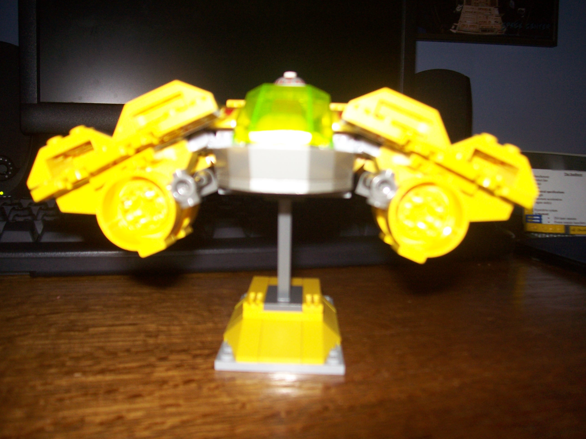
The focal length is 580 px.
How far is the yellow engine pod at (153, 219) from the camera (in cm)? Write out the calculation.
Edges: (111, 181), (174, 242)
Real size ≈ 3.2 cm
Size in the image = sqrt((174 - 111)^2 + (242 - 181)^2) = 88 px
Depth = focal length * real size / size in the image = 580 * 3.2 / 88 = 21.1 cm
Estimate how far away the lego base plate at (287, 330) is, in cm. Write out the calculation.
Edges: (214, 361), (344, 362)
Real size ≈ 5.8 cm
Size in the image = sqrt((344 - 214)^2 + (362 - 361)^2) = 130 px
Depth = focal length * real size / size in the image = 580 * 5.8 / 130 = 25.9 cm
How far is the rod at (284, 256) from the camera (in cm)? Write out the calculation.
Edges: (285, 198), (284, 302)
Real size ≈ 4.3 cm
Size in the image = sqrt((285 - 284)^2 + (302 - 198)^2) = 104 px
Depth = focal length * real size / size in the image = 580 * 4.3 / 104 = 24.0 cm
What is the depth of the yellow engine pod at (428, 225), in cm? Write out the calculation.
Edges: (420, 178), (420, 263)
Real size ≈ 3.0 cm
Size in the image = 263 - 178 = 85 px
Depth = focal length * real size / size in the image = 580 * 3.0 / 85 = 20.5 cm
